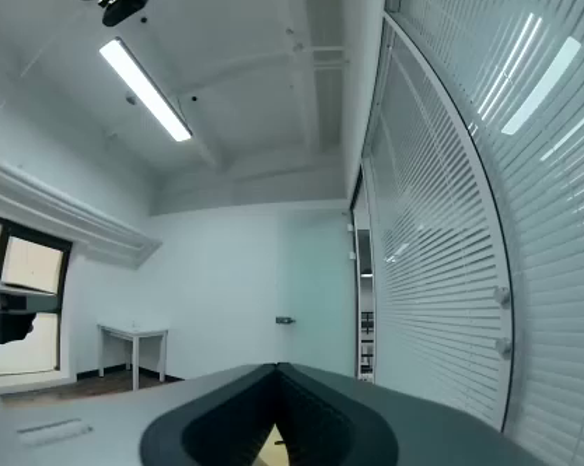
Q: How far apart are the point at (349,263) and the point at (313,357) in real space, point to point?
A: approximately 114 centimeters
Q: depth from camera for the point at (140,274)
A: approximately 276 centimeters
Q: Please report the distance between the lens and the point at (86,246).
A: approximately 206 centimeters
